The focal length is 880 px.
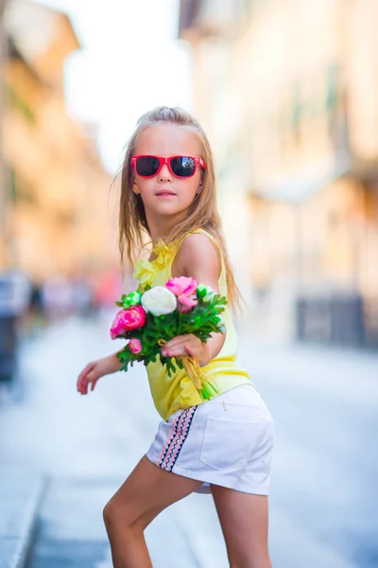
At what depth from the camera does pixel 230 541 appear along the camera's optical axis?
238 cm

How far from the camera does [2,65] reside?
77.8 feet

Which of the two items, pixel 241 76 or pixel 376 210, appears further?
pixel 241 76

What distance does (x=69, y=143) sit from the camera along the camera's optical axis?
59.6 m

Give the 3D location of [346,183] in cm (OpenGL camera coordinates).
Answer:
(334, 214, -1867)

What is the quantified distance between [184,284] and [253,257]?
24075 mm

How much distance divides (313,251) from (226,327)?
1868 cm

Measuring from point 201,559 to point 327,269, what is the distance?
54.6 feet

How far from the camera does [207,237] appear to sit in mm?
2428

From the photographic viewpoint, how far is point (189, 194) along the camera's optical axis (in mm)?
2566

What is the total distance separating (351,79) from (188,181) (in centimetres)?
1663

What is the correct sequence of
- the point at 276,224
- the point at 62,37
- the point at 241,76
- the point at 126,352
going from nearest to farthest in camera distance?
1. the point at 126,352
2. the point at 276,224
3. the point at 241,76
4. the point at 62,37

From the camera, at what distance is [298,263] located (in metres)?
21.9

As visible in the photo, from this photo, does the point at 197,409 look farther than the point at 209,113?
No

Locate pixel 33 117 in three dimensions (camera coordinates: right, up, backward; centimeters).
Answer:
(-735, 784, -4156)

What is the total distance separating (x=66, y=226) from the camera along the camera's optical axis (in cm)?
5394

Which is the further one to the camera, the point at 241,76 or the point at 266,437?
the point at 241,76

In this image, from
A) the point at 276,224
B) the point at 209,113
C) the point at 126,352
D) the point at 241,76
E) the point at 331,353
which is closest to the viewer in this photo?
the point at 126,352

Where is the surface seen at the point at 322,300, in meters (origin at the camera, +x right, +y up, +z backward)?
(2.58, -0.32, -16.95)

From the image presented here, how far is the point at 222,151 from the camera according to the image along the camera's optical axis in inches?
1262

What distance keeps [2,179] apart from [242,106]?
26.8ft

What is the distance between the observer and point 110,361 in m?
2.54

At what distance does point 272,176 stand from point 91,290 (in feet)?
38.0
